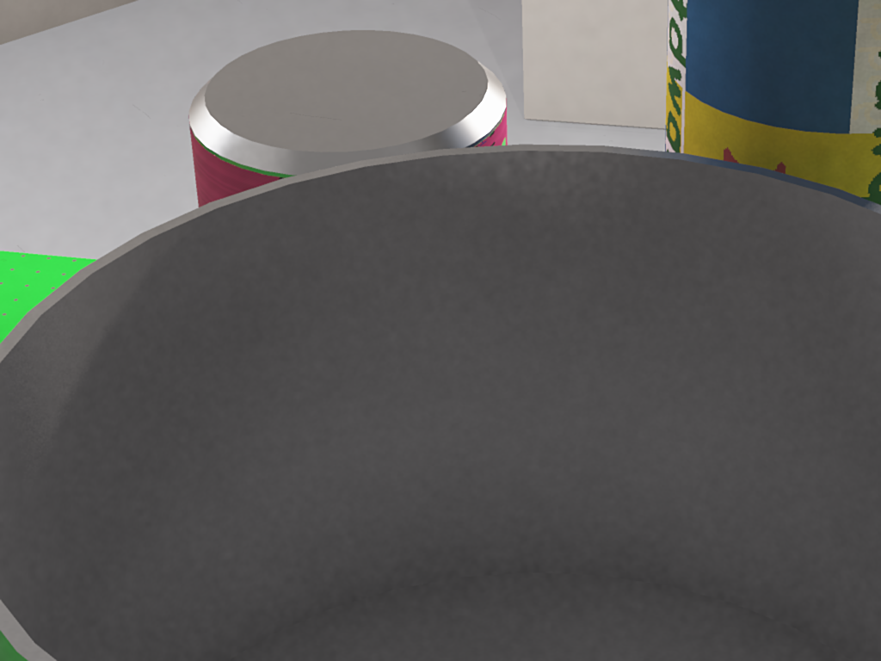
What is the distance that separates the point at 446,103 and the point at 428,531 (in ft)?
0.327

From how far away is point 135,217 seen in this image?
8.672ft

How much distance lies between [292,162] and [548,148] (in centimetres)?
5.7

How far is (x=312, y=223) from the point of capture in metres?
0.449

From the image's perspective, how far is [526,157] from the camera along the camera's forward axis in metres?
0.452

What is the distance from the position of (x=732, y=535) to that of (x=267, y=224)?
0.429ft

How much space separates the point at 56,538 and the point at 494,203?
0.118 metres

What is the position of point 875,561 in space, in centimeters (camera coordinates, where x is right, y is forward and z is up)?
(9.4, 45.8, -5.0)

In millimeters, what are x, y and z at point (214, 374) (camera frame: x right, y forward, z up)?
(-48, 451, -9)

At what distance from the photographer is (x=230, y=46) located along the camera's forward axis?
307.7 cm

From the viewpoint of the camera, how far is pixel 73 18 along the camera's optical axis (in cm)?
317.5

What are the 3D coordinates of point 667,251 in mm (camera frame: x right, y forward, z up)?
(49, 457, 17)

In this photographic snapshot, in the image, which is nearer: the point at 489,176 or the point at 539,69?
the point at 489,176

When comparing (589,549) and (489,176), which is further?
(589,549)

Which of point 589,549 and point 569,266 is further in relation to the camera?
point 589,549

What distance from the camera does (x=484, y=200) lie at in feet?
1.500

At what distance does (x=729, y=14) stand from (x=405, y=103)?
0.261 ft

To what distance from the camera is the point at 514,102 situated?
2880 mm

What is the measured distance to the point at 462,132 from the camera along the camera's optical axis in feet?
1.559

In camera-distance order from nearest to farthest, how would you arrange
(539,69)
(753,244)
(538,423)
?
1. (753,244)
2. (538,423)
3. (539,69)

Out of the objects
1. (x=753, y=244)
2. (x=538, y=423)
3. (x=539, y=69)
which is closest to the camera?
(x=753, y=244)

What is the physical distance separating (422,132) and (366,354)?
5.1 centimetres

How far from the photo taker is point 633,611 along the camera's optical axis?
0.494 metres
